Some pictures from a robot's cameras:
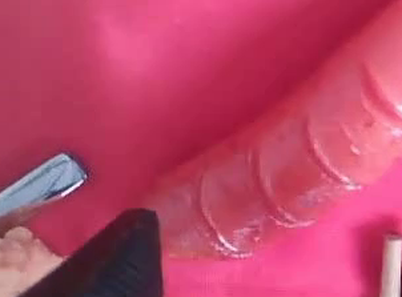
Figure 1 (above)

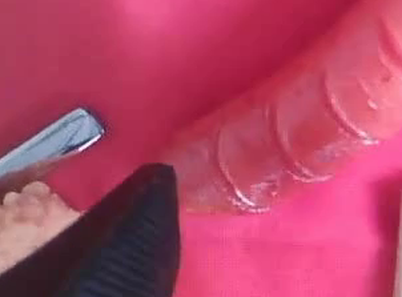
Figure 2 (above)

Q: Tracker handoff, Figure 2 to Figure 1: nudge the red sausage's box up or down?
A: Down.
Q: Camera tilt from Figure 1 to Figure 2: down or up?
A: Down.
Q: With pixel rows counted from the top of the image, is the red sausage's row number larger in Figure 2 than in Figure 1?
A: No.
